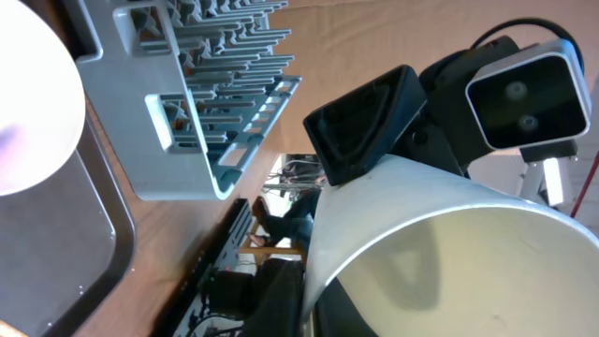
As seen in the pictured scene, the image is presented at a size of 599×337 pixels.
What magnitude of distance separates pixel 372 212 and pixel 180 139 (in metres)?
0.27

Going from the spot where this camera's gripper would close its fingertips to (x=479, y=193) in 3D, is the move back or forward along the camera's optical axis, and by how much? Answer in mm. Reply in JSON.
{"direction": "back", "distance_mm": 18}

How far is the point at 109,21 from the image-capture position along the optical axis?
0.795ft

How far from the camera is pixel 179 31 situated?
1.303ft

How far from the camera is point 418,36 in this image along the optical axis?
73.5cm

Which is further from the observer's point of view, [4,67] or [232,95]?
[232,95]

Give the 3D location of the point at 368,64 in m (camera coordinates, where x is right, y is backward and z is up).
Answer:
(0.171, -0.780, 0.270)

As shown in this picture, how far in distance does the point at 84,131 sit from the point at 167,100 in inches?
3.08

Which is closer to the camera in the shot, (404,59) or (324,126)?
(324,126)

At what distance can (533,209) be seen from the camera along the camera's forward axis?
74mm

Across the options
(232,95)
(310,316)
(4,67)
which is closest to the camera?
(310,316)

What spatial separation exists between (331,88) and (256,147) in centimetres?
43.4

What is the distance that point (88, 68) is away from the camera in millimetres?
267

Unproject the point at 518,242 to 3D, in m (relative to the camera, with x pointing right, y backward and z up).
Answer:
(0.077, -0.108, -0.026)

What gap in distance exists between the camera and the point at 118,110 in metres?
0.29

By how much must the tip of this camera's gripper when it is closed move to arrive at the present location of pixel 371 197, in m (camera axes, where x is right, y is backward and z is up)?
(0.023, -0.004, 0.025)

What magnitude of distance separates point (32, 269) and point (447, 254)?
0.979 feet

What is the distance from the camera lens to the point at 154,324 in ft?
1.26

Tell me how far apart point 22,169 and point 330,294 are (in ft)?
0.73

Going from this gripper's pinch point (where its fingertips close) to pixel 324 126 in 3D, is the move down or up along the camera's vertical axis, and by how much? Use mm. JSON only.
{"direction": "up", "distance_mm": 55}

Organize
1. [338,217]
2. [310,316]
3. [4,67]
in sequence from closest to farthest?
1. [310,316]
2. [338,217]
3. [4,67]

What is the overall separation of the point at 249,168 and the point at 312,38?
1.218 feet

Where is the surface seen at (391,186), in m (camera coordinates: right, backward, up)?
(0.029, -0.097, -0.006)

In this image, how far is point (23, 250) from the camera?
23.1cm

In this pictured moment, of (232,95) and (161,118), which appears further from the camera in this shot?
(232,95)

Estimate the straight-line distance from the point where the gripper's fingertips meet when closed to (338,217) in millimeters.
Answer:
23

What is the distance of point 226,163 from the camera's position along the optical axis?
1.359ft
